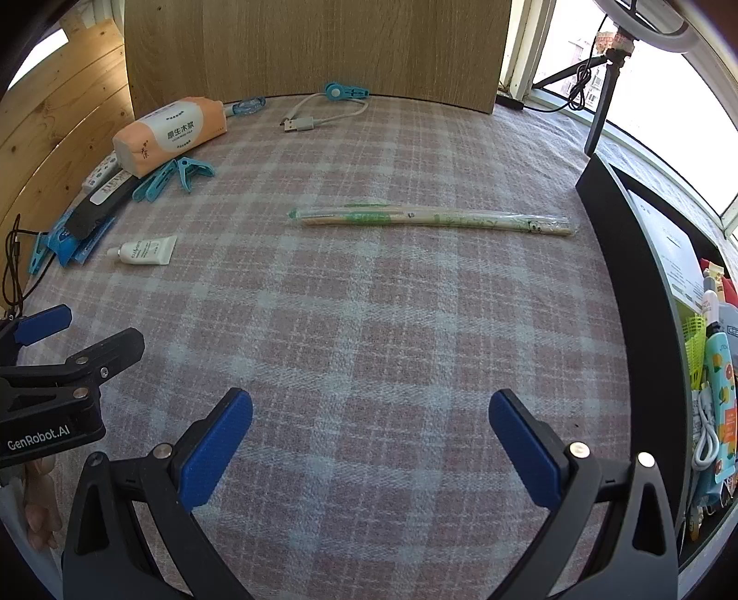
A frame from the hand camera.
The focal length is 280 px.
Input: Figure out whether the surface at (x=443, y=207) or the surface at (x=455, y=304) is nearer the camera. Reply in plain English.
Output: Pretty sure it's the surface at (x=455, y=304).
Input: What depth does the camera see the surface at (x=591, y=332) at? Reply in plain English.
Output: 5.4 inches from the camera.
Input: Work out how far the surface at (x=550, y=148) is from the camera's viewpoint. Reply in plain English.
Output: Somewhere near 9.4 inches.
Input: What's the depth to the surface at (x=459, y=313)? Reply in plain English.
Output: I'd say 5.5 inches.
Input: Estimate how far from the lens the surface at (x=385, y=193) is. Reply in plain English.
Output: Somewhere near 7.1 inches.
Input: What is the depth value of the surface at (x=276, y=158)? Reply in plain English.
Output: About 7.9 inches from the camera.
